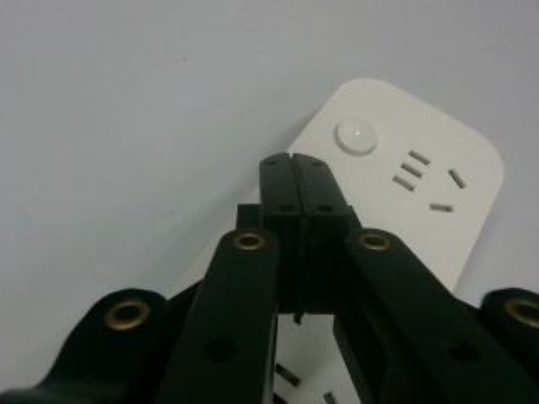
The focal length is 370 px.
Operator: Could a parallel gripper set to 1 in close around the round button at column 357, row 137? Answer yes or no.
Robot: yes
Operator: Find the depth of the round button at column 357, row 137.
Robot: The round button at column 357, row 137 sits about 5.0 in away.
